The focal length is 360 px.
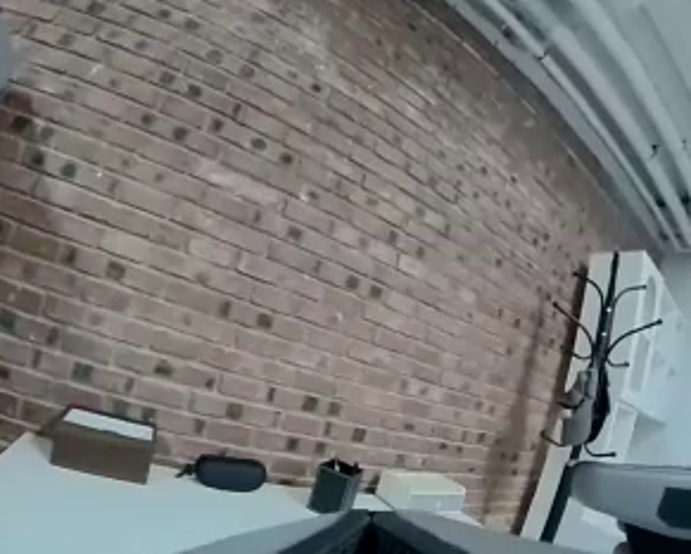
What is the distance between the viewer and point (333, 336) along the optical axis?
3.133 feet

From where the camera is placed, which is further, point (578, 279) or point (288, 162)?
point (578, 279)

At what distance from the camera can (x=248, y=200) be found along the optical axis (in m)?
0.876

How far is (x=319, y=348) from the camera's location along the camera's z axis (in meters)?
0.934

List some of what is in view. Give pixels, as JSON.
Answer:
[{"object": "desk", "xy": [10, 536]}]

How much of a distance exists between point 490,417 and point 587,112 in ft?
4.881

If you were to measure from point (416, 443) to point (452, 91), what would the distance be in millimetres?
1241

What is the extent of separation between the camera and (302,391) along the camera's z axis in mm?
902

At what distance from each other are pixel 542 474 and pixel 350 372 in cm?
107.5

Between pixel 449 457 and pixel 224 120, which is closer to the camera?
pixel 224 120

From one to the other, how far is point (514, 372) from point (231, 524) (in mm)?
1165

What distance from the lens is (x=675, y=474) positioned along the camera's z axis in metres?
0.112

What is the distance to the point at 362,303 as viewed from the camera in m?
1.003

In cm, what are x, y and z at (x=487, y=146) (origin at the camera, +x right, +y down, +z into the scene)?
(53.1, -51.0, 129.6)

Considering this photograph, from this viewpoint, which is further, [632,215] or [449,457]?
[632,215]

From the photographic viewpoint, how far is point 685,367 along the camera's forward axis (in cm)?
170.8

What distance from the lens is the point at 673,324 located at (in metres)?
1.601

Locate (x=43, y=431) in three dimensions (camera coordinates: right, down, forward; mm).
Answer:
(-672, 311, 616)
